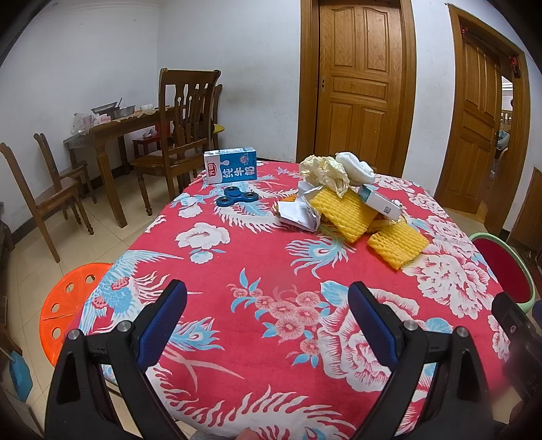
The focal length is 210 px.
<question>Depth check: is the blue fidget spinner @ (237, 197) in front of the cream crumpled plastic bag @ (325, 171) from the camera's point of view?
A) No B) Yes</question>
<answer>A</answer>
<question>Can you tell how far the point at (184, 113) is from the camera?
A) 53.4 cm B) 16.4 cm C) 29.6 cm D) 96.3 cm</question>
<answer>D</answer>
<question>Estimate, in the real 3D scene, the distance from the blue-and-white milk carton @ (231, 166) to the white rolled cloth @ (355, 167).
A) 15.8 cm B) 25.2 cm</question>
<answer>B</answer>
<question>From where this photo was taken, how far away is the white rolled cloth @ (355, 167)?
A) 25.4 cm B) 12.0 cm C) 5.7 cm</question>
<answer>A</answer>
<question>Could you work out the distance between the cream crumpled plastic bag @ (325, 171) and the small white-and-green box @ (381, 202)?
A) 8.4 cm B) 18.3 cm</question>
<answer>A</answer>
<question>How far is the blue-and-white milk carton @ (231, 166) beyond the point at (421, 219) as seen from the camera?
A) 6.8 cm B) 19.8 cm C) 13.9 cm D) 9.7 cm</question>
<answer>D</answer>
